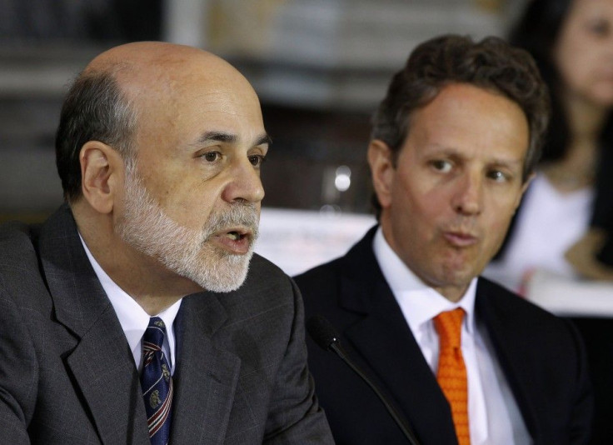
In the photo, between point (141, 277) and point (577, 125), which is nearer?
point (141, 277)

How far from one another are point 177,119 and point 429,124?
5.05 ft

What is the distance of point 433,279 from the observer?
4992 millimetres

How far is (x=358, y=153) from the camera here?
1202 cm

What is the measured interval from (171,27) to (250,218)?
8.13 metres

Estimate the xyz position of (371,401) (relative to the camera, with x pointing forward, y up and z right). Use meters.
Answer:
(4.59, -0.39, 0.14)

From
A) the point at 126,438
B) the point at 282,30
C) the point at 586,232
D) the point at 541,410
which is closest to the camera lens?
the point at 126,438

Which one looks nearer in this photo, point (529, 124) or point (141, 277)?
point (141, 277)

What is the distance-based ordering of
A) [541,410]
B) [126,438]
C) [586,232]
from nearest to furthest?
[126,438] < [541,410] < [586,232]

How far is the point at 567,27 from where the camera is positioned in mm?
9242

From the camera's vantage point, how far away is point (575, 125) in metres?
9.34

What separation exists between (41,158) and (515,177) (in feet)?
21.5

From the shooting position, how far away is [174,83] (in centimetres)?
372

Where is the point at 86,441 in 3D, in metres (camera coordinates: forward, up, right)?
(3.49, -0.36, -0.36)

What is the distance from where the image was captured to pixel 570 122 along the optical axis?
9.16 m

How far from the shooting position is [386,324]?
4.84 meters

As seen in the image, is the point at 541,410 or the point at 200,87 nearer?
the point at 200,87

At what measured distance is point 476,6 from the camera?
39.3 feet

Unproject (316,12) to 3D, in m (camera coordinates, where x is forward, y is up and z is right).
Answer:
(11.88, 1.18, 0.05)

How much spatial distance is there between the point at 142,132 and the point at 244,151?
0.20 meters

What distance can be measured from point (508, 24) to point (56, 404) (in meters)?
8.64

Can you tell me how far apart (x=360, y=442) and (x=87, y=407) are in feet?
3.50

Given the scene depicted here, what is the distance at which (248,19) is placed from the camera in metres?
11.8
